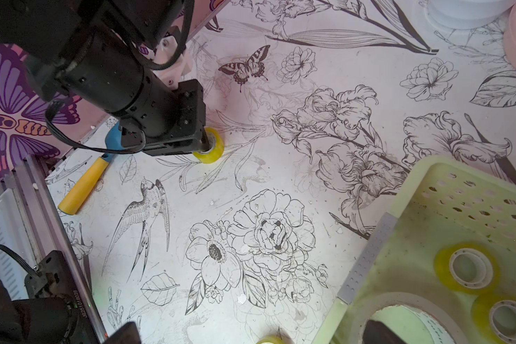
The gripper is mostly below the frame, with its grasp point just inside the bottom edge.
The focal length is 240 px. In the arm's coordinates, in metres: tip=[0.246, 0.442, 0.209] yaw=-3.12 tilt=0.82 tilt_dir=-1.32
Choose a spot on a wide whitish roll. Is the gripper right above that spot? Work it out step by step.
Wide whitish roll: pixel (445, 337)
Where the gripper would land: (294, 306)
Gap right in the image ≈ 0.136 m
Gap up in the image ≈ -0.020 m
Image right, in the arm's axes = (cos(yaw), sin(yaw)) = (cos(-3.12), sin(-3.12)) = (-1.000, -0.022)
Image up, in the arm's axes = (-sin(yaw), cos(yaw)) = (0.022, -1.000)
Move = gap right × image right + gap up × image up = 0.136 × (-1.000, -0.022) + (-0.020) × (0.022, -1.000) = (-0.136, 0.017) m
New position = tip + move = (0.246, 0.442) + (-0.136, 0.017) = (0.110, 0.459) m
Length of the move = √((-0.136)² + 0.017²) = 0.137 m
Lined up (within 0.02 m)? 0.137 ≥ 0.02, so no
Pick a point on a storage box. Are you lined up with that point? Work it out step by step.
Storage box: pixel (430, 168)
Where the gripper would land: (294, 306)
Gap right in the image ≈ 0.132 m
Gap up in the image ≈ 0.112 m
Image right, in the arm's axes = (cos(yaw), sin(yaw)) = (cos(-3.12), sin(-3.12)) = (-1.000, -0.022)
Image up, in the arm's axes = (-sin(yaw), cos(yaw)) = (0.022, -1.000)
Move = gap right × image right + gap up × image up = 0.132 × (-1.000, -0.022) + 0.112 × (0.022, -1.000) = (-0.130, -0.115) m
New position = tip + move = (0.246, 0.442) + (-0.130, -0.115) = (0.116, 0.327) m
Length of the move = √((-0.130)² + (-0.115)²) = 0.174 m
Lined up (within 0.02 m)? 0.174 ≥ 0.02, so no
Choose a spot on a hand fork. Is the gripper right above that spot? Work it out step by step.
Hand fork: pixel (84, 190)
Where the gripper would land: (294, 306)
Gap right in the image ≈ -0.335 m
Gap up in the image ≈ 0.161 m
Image right, in the arm's axes = (cos(yaw), sin(yaw)) = (cos(-3.12), sin(-3.12)) = (-1.000, -0.022)
Image up, in the arm's axes = (-sin(yaw), cos(yaw)) = (0.022, -1.000)
Move = gap right × image right + gap up × image up = -0.335 × (-1.000, -0.022) + 0.161 × (0.022, -1.000) = (0.339, -0.154) m
New position = tip + move = (0.246, 0.442) + (0.339, -0.154) = (0.585, 0.288) m
Length of the move = √(0.339² + (-0.154)²) = 0.372 m
Lined up (within 0.02 m)? 0.372 ≥ 0.02, so no
